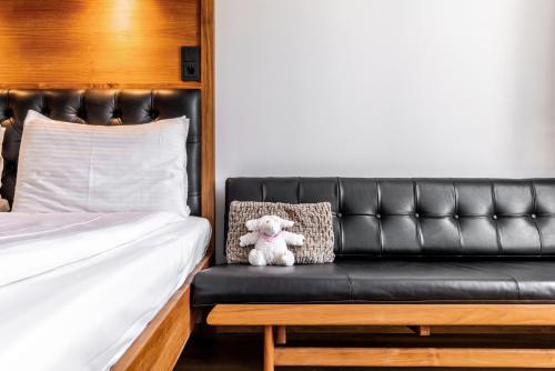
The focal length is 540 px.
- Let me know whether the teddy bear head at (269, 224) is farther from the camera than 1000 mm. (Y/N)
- Y
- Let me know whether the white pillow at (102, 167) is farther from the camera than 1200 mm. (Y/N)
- Y
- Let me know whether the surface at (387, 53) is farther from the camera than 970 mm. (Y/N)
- Y
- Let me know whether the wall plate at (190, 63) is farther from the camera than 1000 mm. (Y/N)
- Y
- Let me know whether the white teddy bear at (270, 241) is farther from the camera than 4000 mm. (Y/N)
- N
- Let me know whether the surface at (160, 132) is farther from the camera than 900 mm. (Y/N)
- Y
